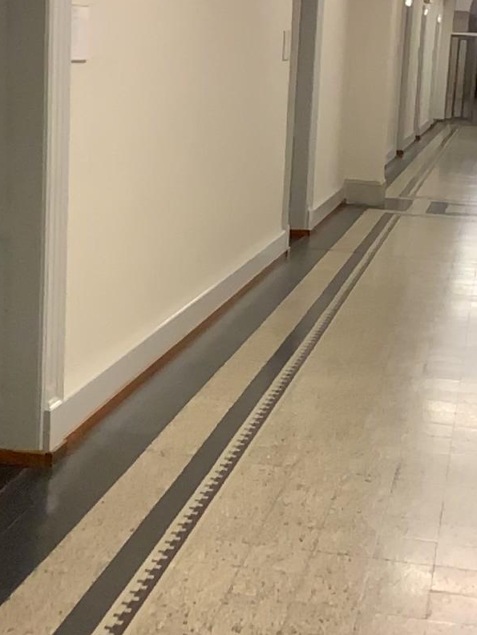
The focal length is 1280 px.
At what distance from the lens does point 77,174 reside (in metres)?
4.81

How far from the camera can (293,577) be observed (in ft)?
13.1

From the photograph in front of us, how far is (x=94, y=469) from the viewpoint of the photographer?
4.82 metres

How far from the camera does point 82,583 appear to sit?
385 centimetres
